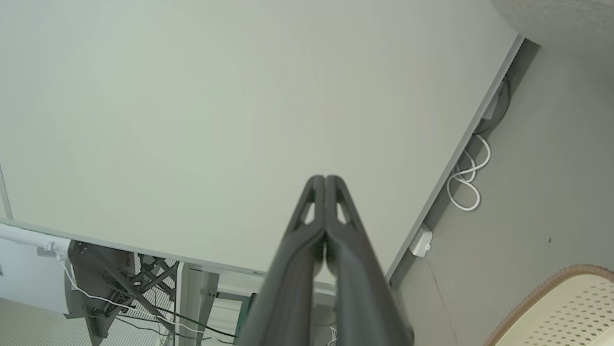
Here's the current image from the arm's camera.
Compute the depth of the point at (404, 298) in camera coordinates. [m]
approx. 1.002 m
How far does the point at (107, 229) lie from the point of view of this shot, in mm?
approx. 915 mm
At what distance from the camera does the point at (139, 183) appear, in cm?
approx. 82.8 cm
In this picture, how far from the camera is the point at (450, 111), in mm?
approx. 708 mm
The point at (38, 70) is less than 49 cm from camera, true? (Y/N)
N
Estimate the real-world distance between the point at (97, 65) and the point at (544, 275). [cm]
approx. 99.3 cm
